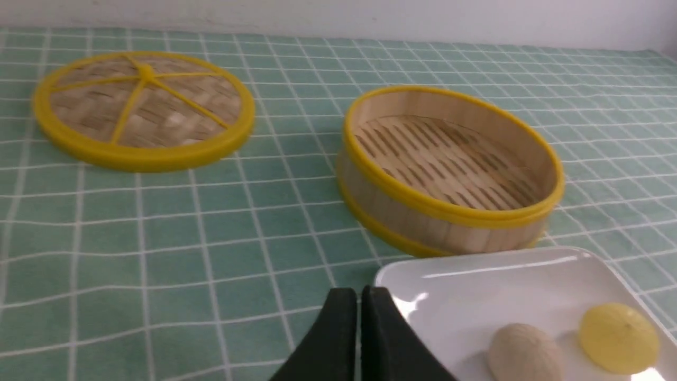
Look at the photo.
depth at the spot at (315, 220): 45 centimetres
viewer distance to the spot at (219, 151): 49 centimetres
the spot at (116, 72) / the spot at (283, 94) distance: 20 centimetres
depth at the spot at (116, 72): 52 centimetres
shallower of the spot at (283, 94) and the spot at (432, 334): the spot at (432, 334)
